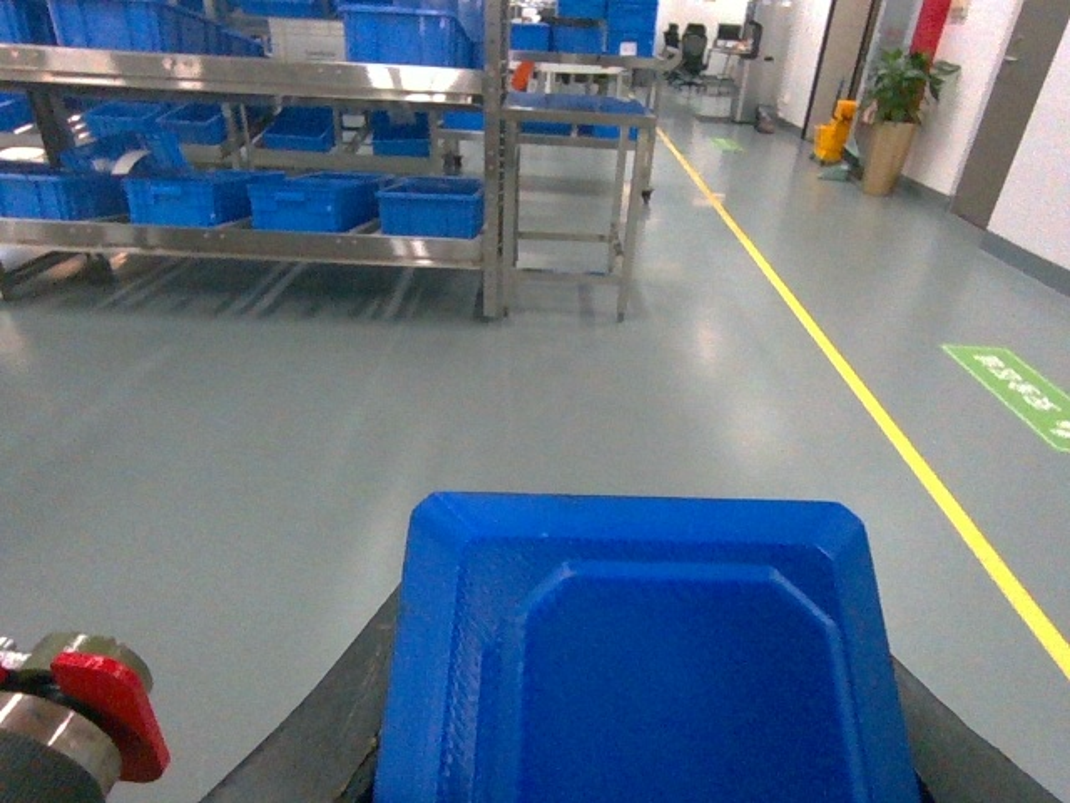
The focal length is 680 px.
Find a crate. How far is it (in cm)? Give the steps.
Pixel: (418, 208)
Opposite edges: (380, 208), (482, 208)
Size in the image = 482 - 380 = 102 px
Physical size ≈ 36.1 cm
Depth = focal length * physical size / size in the image = 680 * 36.1 / 102 = 240.7 cm
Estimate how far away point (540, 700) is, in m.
0.06
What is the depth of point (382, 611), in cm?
7.9
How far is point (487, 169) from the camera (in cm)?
241.1
